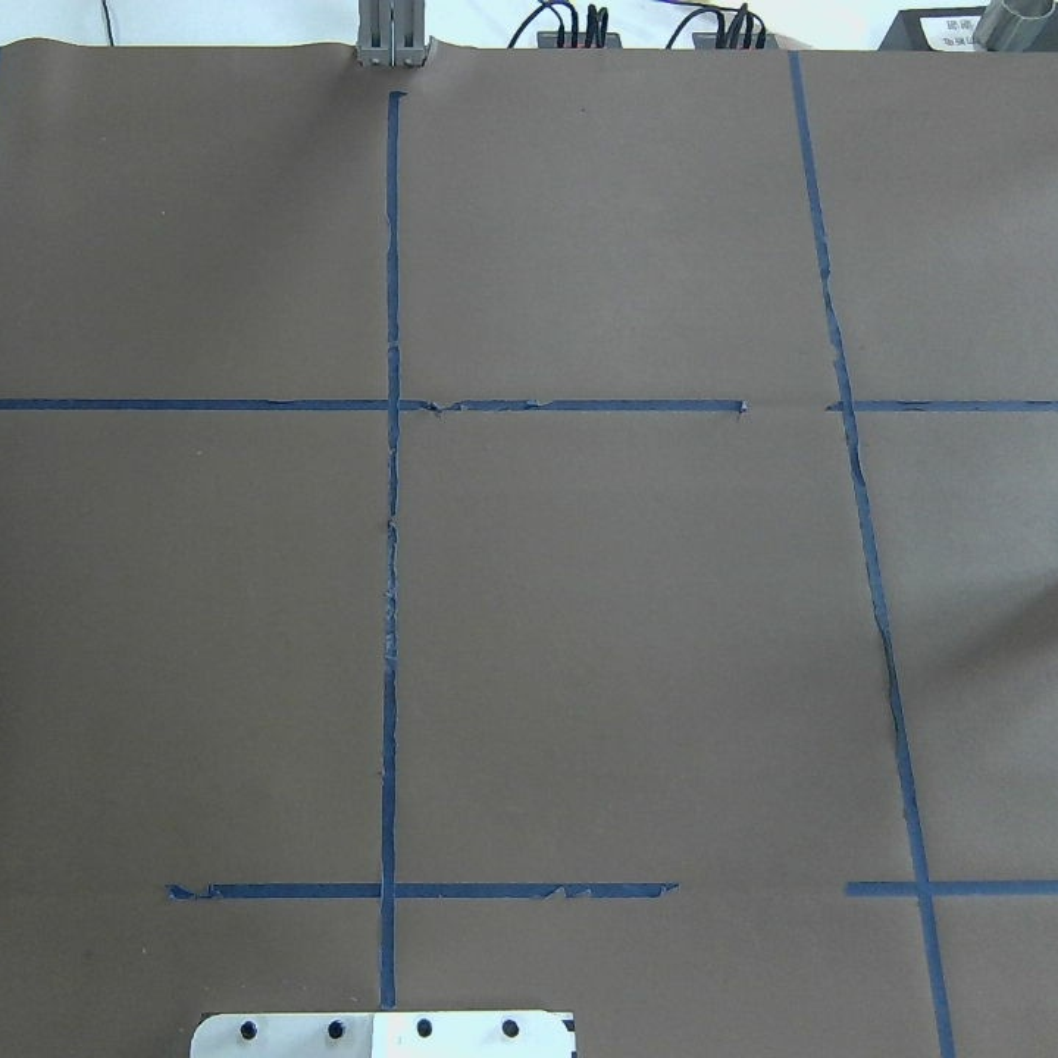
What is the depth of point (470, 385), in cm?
90.5
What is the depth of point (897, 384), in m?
0.907
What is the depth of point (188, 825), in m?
0.772
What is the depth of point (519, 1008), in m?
0.727
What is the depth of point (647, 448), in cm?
89.0
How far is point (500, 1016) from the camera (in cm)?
72.0
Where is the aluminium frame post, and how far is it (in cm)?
(391, 33), 98.9 cm
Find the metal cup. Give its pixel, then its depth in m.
(1010, 25), 1.068 m
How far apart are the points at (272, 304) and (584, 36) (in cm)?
49.1
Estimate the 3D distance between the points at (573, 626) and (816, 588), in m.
0.207
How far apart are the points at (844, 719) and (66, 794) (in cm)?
60.7
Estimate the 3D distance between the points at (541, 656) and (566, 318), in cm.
31.7
